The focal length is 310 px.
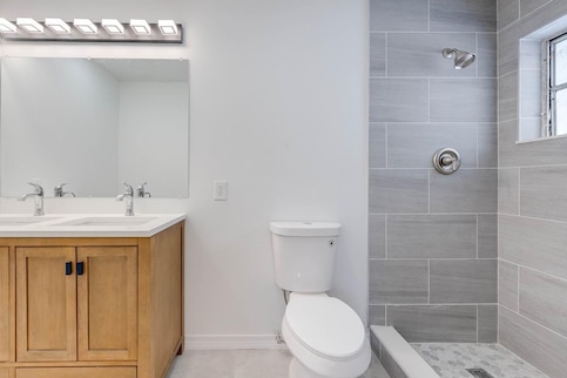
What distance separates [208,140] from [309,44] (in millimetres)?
853

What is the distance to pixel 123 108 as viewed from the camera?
1809 millimetres

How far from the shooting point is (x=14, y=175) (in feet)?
5.79

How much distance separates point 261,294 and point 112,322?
0.88 m

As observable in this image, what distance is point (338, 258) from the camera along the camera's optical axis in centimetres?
196

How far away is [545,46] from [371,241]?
57.2 inches

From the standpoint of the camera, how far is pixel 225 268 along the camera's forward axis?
1895 millimetres

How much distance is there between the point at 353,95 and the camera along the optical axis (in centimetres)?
194

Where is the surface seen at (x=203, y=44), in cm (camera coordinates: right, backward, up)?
(-49, -185, 88)

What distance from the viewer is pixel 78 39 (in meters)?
1.78

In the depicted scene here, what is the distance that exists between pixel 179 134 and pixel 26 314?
1131mm

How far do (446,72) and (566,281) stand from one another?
1.25 metres

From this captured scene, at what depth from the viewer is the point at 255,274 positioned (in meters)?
1.91

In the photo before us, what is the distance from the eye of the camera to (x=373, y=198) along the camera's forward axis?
6.39 ft

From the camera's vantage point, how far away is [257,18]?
1872 millimetres

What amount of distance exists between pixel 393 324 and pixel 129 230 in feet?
5.37

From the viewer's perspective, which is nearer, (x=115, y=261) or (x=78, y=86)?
(x=115, y=261)

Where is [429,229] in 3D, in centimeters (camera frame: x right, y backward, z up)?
(88, -197, -24)

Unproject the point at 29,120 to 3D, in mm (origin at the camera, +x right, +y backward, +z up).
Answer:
(-1538, -1778, 417)

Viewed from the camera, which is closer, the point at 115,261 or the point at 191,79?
the point at 115,261
